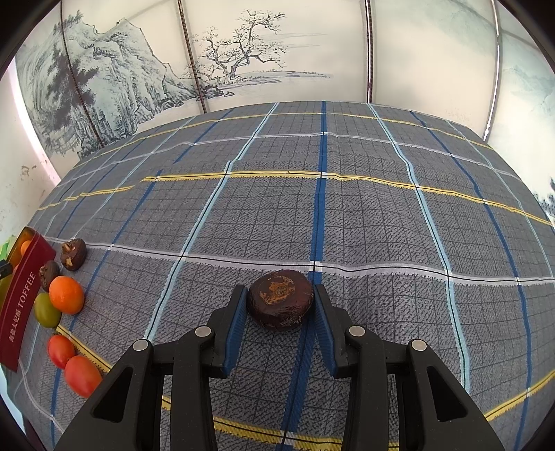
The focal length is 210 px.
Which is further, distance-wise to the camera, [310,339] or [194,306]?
[194,306]

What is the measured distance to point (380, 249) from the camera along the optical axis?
14.4 centimetres

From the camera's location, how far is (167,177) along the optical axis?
0.818ft

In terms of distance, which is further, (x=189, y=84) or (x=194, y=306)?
(x=189, y=84)

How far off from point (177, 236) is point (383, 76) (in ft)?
2.025

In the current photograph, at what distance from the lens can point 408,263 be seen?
0.133 metres

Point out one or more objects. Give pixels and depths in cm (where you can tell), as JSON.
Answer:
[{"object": "dark brown wrinkled fruit", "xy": [280, 300], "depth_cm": 10.9}, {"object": "plaid tablecloth", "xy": [381, 226], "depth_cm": 15.9}, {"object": "green fruit", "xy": [47, 309]}]

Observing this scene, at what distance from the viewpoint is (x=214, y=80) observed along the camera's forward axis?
487 mm

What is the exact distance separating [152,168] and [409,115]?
516 mm

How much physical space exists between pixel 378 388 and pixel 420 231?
0.145 metres

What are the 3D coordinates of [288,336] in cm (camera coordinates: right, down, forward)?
(0.6, 5.8, 11.4)

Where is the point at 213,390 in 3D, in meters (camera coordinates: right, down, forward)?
(-0.037, 0.089, 0.095)

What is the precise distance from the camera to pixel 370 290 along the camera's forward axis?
0.124 m

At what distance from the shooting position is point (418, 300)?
0.374 feet

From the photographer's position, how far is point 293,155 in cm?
24.3

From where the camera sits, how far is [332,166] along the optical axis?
22.0cm

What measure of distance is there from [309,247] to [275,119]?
285 mm
